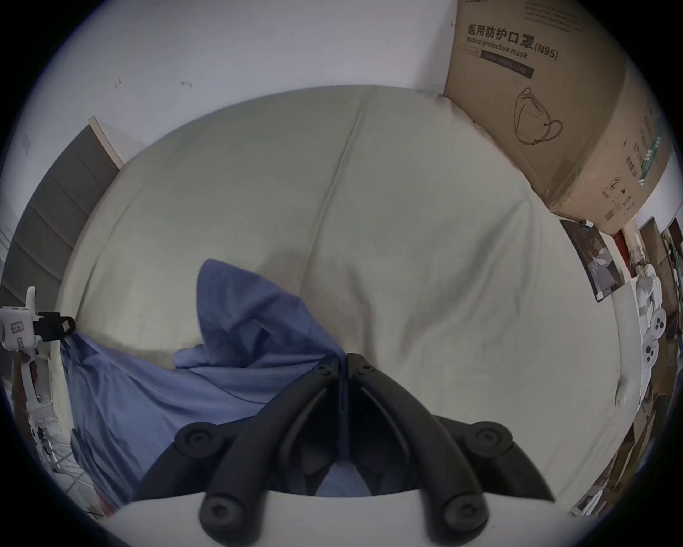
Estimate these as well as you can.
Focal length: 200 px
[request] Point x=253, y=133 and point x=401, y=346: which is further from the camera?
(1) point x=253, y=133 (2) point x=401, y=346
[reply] 1
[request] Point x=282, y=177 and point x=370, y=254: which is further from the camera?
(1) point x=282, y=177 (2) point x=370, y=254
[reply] 1
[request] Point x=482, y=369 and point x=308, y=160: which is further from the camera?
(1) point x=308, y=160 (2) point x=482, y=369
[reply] 1
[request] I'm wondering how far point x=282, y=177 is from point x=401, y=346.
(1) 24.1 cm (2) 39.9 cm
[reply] 1
